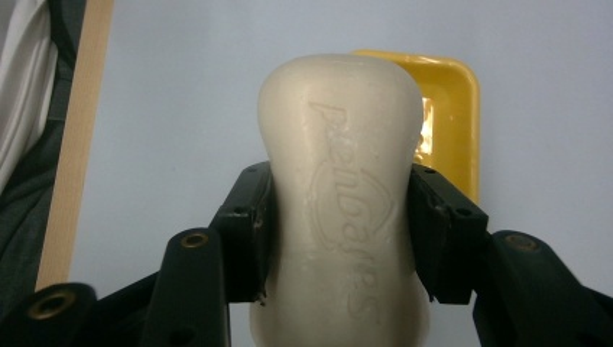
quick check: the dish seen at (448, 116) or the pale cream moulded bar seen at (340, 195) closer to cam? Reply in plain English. That would be the pale cream moulded bar.
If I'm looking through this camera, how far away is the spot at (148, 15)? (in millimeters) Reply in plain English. Roughly 227mm from the viewpoint.
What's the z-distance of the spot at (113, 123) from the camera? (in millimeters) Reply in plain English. 218mm, roughly.
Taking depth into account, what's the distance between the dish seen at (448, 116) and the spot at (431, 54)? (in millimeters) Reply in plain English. 57mm
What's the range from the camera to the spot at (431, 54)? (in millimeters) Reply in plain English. Roughly 234mm.
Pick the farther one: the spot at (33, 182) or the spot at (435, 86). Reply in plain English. That's the spot at (33, 182).
